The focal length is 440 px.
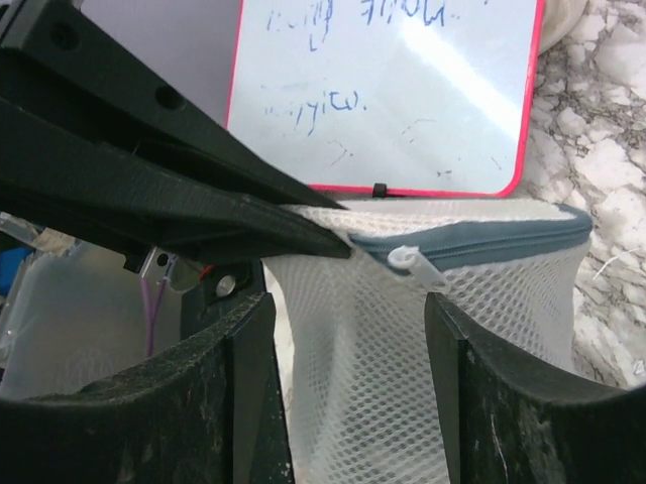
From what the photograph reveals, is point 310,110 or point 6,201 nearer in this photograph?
point 6,201

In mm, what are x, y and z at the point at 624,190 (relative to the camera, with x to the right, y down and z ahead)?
(248, -43, 334)

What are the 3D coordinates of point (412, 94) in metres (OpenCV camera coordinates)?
(0.090, -0.147, 0.429)

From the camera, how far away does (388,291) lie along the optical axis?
0.16m

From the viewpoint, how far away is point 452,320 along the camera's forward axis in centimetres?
10.8

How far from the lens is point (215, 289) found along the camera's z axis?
0.55m

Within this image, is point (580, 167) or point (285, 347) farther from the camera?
point (285, 347)

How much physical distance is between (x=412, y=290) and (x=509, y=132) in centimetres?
27.0

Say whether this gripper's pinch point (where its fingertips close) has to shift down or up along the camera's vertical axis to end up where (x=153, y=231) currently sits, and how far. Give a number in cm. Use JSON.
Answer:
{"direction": "up", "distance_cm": 2.4}

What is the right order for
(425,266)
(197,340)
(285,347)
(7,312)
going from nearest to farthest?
(197,340)
(425,266)
(285,347)
(7,312)

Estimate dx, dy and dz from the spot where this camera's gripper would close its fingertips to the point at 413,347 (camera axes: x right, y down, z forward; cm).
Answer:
(2.6, 2.1, 1.6)

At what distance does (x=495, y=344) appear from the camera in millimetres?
93

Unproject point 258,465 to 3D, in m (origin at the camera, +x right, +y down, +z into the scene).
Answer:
(-0.055, 0.195, 0.385)

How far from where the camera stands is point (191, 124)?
0.16 m

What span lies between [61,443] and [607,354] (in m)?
0.33

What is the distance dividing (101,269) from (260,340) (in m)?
0.72

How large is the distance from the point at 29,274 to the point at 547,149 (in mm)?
952

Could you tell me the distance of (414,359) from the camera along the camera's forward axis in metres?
0.17

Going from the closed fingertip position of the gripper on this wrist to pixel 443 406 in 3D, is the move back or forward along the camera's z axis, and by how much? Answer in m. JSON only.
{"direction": "back", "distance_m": 0.037}

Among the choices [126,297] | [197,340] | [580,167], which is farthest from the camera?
[126,297]

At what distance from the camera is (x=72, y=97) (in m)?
0.15

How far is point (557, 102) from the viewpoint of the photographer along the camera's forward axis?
0.42 meters

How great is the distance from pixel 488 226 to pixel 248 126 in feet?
1.64

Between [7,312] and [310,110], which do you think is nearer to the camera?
[310,110]

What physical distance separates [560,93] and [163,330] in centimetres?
53.9

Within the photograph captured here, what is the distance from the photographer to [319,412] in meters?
0.20

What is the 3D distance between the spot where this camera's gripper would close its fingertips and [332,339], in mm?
44
